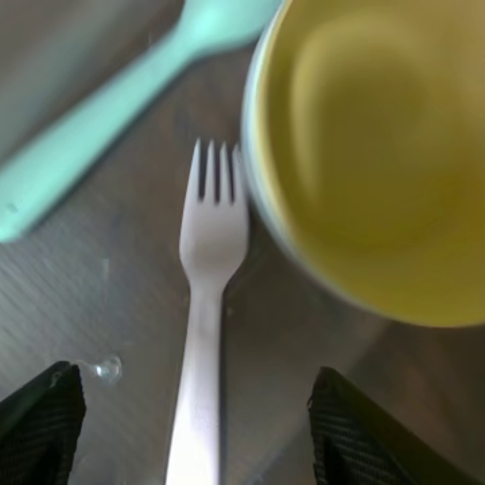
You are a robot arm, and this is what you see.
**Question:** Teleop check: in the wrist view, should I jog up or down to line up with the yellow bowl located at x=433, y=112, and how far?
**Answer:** 0.048 m up.

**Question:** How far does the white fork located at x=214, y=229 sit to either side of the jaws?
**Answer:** 0.009 m right.

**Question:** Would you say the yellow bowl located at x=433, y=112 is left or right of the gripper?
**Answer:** Right.

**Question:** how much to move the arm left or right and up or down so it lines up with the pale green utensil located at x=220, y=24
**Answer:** 0.011 m right, 0.077 m up.

